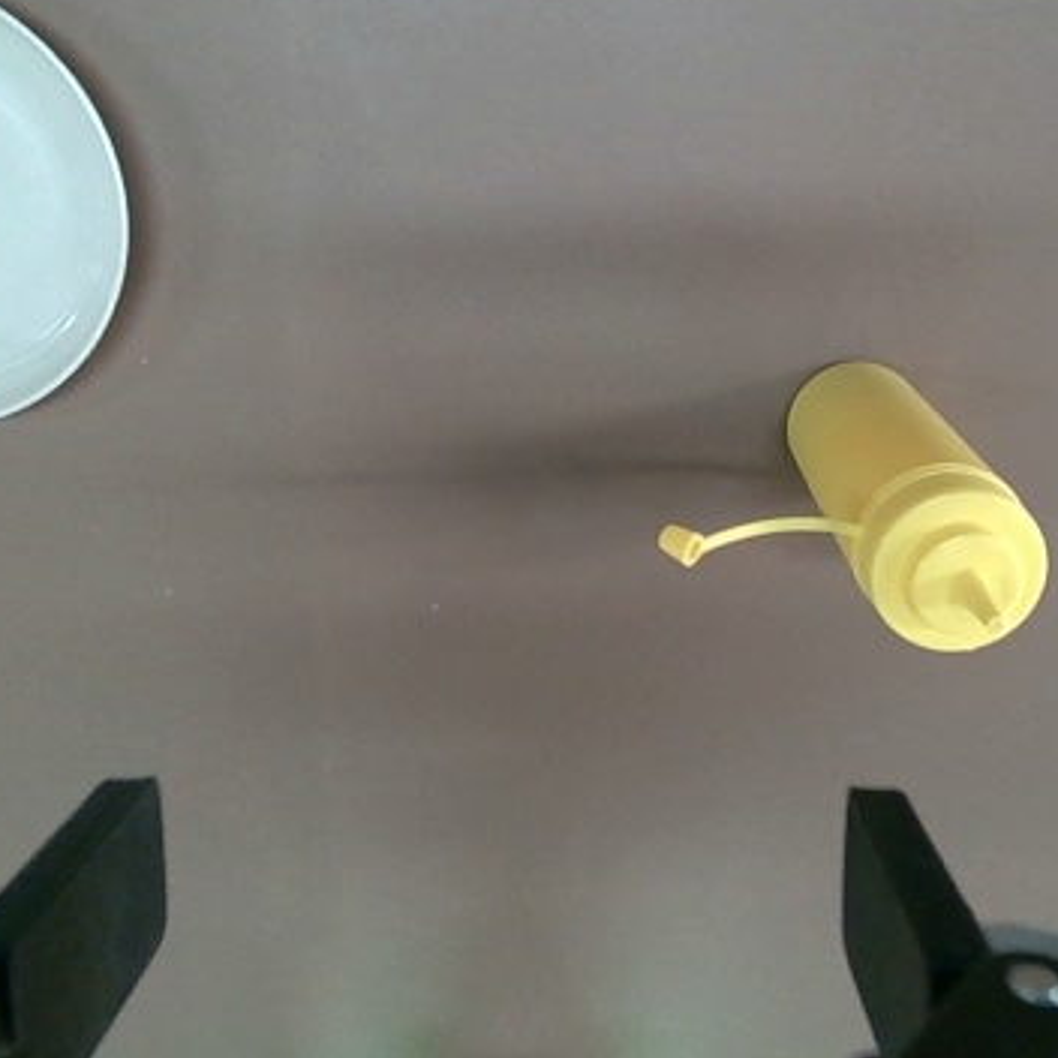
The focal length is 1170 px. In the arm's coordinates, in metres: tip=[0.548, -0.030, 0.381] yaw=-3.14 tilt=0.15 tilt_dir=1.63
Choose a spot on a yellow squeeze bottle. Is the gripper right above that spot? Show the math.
Yellow squeeze bottle: at (939, 539)
Where the gripper would land: (549, 306)
Error right in the image ≈ 0.131 m
Error up in the image ≈ -0.049 m
Image right, in the arm's axes = (cos(yaw), sin(yaw)) = (cos(-3.14), sin(-3.14)) = (-1.000, -0.002)
Image up, in the arm's axes = (-sin(yaw), cos(yaw)) = (0.002, -1.000)
Move = error right · image right + error up · image up = 0.131 · (-1.000, -0.002) + (-0.049) · (0.002, -1.000) = (-0.131, 0.049) m
Goal = tip + move = (0.548, -0.030) + (-0.131, 0.049) = (0.417, 0.019) m
Distance to move = √((-0.131)² + 0.049²) = 0.140 m
Lined up (within 0.02 m)? 0.140 ≥ 0.02, so no
